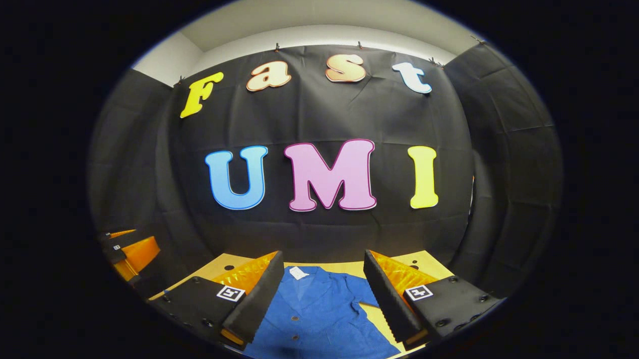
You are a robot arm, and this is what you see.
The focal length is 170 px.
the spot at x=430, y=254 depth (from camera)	65.8 centimeters.
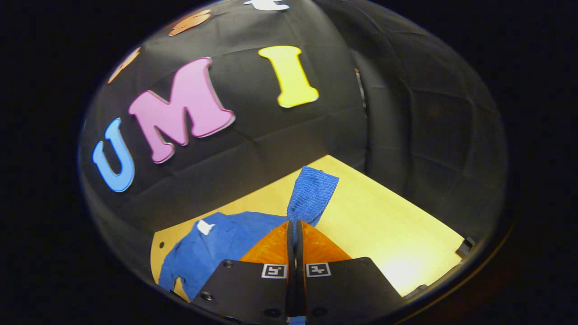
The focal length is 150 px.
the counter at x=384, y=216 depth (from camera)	31.2 centimeters.
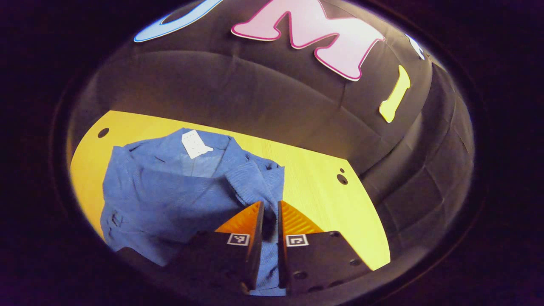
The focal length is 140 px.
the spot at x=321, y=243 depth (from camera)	6.3 centimeters.
